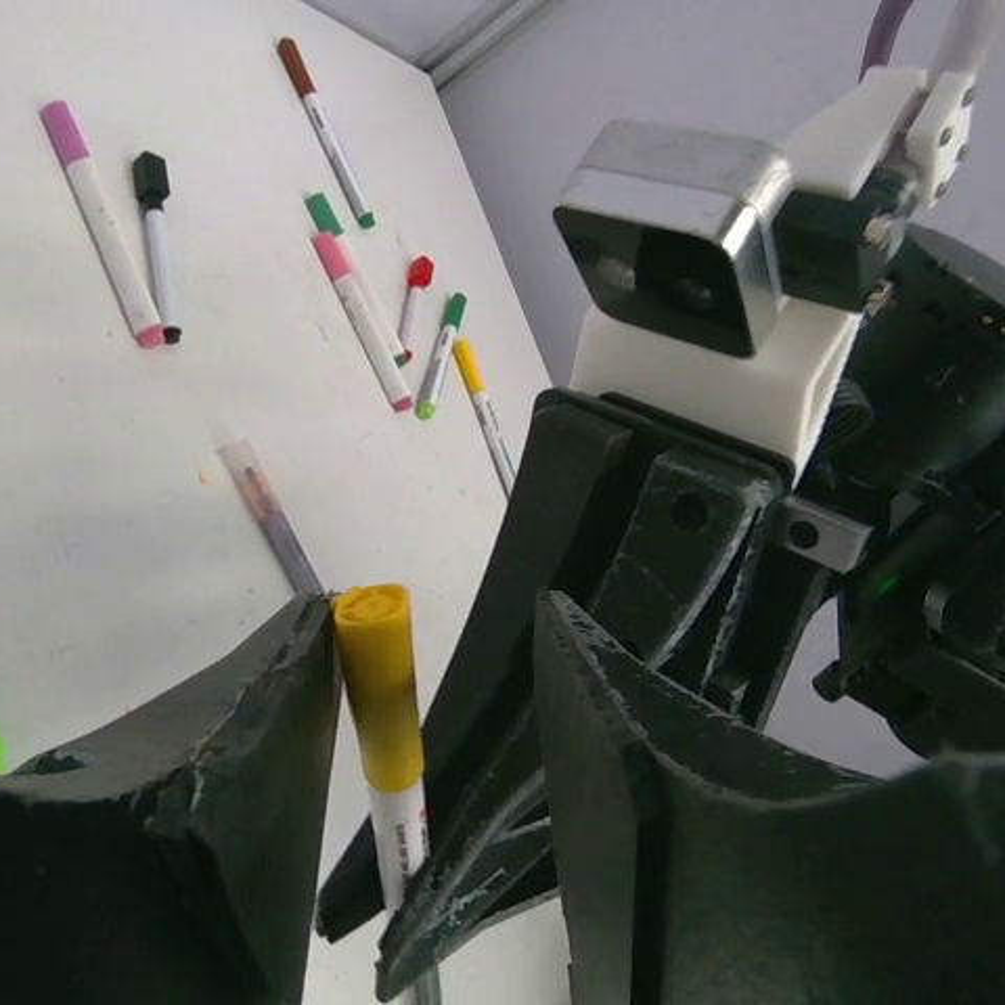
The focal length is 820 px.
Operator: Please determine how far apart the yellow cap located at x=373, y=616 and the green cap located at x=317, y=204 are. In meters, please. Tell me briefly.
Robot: About 0.454m, straight-line.
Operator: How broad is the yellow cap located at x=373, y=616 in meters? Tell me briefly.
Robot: Roughly 0.011m.
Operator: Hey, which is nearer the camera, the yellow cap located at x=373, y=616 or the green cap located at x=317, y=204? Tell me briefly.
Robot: That's the yellow cap.
